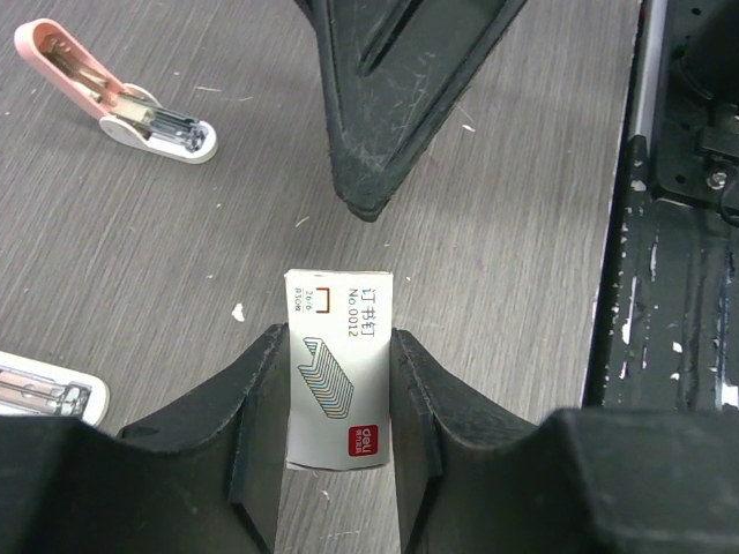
Prompt: Quick one: depth of the surface at (405, 530)? Measure in cm. Format: JSON
Response: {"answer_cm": 10.7}

Prompt: Depth check: which is nearer the camera, the surface at (693, 326) or the surface at (373, 506)? Format: JSON
Response: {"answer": "surface at (373, 506)"}

Prompt: How far does the surface at (412, 330) lie from the point of view of this shot? Measure in cm. Format: JSON
Response: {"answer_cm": 27.6}

Prompt: Can you tell me which is farther away, the surface at (216, 476) or the surface at (208, 374)? Format: JSON
Response: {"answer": "surface at (208, 374)"}

Prompt: please estimate depth for the surface at (23, 411)
Measure in cm. Format: JSON
Response: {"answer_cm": 22.6}

Prompt: How far from the surface at (216, 476) is the surface at (23, 411)? Measure in cm. Format: JSON
Response: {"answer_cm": 21.9}

